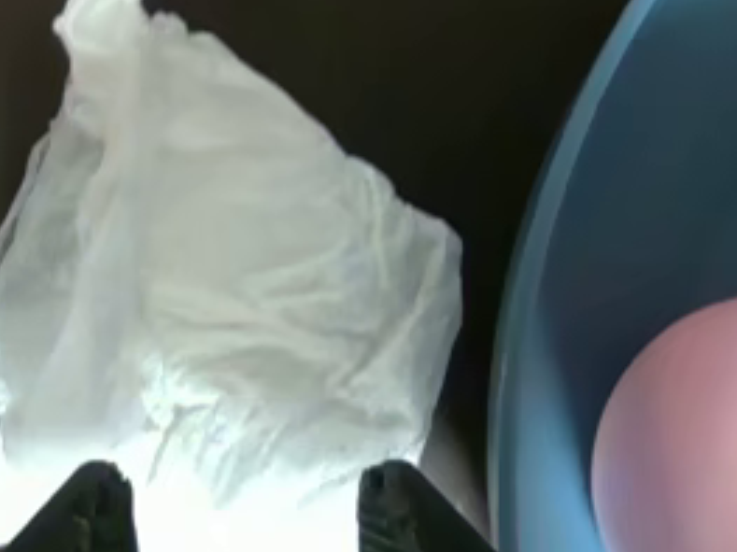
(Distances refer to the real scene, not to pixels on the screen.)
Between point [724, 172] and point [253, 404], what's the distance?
8.7 cm
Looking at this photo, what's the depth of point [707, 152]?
15.5 cm
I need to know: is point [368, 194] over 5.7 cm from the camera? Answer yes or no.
yes
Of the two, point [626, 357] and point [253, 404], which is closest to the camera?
point [253, 404]
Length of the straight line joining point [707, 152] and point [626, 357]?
3.6 cm
